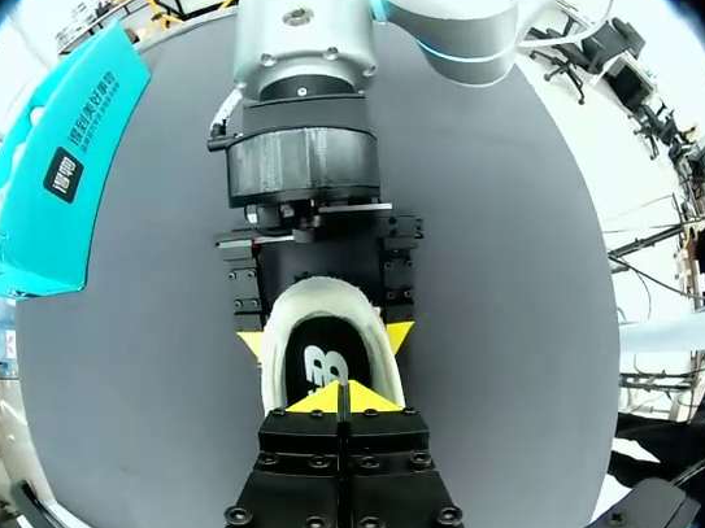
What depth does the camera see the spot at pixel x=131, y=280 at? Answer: 22.2 centimetres
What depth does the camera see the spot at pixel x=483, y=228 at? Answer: 25.4 centimetres
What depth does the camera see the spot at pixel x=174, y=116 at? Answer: 28.0 centimetres
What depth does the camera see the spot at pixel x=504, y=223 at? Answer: 25.8 centimetres
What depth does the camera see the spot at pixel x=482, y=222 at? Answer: 25.6 centimetres
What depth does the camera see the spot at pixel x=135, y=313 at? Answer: 21.4 centimetres
